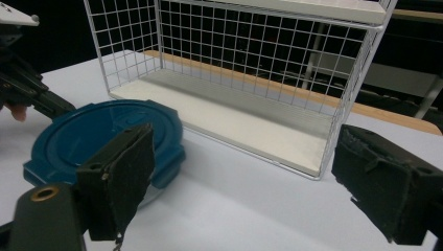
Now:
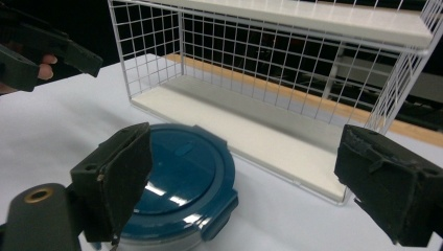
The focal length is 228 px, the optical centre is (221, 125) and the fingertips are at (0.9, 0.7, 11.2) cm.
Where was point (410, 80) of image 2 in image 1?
[369, 55]
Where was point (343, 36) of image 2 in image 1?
[314, 16]
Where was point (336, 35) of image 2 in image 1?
[309, 16]
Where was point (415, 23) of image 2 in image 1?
[375, 6]
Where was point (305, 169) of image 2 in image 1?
[283, 149]
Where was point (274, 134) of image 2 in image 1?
[252, 119]
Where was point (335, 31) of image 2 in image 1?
[307, 12]
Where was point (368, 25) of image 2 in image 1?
[336, 6]
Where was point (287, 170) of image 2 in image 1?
[267, 152]
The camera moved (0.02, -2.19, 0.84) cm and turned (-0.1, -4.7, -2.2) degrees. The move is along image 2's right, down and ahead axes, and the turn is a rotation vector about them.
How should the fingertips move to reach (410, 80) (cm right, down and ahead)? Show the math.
In image 1: (369, 55)
Lens distortion: small
Without the rotation = (369, 55) rotated by (0.1, 4.7, 2.2) degrees = (400, 57)
Parallax in y = 57 − 80 = -23 px
Pixels from centre = 57 − 125 = -68 px
Depth = (focal length × move down − pixels from centre × move ahead) / parallax = (228 × (-2.19) − (-68) × 0.84) / (-23) = (-499.32 − (-57.12)) / (-23) = -442.2 / (-23) = 19.2 cm
Right of the camera ≈ 16.1 cm
Down from the camera ≈ -3.8 cm
Offset = (right, down, depth) − fingertips = (16.1, -3.8, 19.2) − (0.9, 0.7, 11.2) = (15.2, -4.5, 8.0) cm
Between the fingers? no
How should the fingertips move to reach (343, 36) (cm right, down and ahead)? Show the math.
In image 1: (314, 16)
Lens distortion: small
Without the rotation = (314, 16) rotated by (0.1, 4.7, 2.2) degrees = (341, 15)
Parallax in y = 15 − 36 = -21 px
Pixels from centre = 15 − 125 = -110 px
Depth = (focal length × move down − pixels from centre × move ahead) / parallax = (228 × (-2.19) − (-110) × 0.84) / (-21) = (-499.32 − (-92.4)) / (-21) = -406.92 / (-21) = 19.4 cm
Right of the camera ≈ 10.5 cm
Down from the camera ≈ -7.7 cm
Offset = (right, down, depth) − fingertips = (10.5, -7.7, 19.4) − (0.9, 0.7, 11.2) = (9.6, -8.4, 8.2) cm
Between the fingers? no
